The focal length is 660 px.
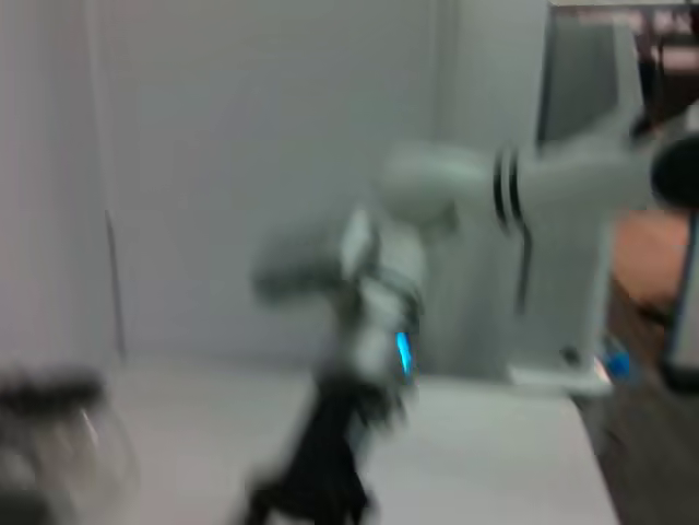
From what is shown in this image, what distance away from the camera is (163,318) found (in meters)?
0.880

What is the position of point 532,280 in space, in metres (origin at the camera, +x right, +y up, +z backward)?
(0.305, -0.022, -1.069)

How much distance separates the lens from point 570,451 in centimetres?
70.7

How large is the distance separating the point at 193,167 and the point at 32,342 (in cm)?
27.2

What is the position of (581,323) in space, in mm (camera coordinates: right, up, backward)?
(391, -92, -1095)

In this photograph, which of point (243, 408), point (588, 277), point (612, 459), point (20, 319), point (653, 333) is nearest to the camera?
point (20, 319)

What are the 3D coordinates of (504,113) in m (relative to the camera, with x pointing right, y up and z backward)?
(0.188, 0.179, -0.778)

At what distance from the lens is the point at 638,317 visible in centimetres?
268.9

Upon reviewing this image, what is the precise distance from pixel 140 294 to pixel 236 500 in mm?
349

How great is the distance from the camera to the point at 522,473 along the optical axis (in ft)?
2.195

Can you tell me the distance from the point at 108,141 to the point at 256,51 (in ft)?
0.690

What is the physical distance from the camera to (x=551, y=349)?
3.620 ft

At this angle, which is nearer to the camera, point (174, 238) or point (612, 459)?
point (174, 238)

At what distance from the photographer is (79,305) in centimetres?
77.4

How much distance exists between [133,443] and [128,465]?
57 millimetres

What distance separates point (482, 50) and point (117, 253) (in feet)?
1.669

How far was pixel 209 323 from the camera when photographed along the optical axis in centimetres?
87.9

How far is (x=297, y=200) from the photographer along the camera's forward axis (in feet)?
2.693

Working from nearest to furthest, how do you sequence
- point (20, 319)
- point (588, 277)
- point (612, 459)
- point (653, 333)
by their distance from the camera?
point (20, 319)
point (588, 277)
point (612, 459)
point (653, 333)

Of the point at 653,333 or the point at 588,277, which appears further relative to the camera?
the point at 653,333

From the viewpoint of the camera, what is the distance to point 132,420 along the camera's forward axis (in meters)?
0.764

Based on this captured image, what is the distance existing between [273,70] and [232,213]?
180 millimetres

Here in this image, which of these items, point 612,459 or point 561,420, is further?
point 612,459
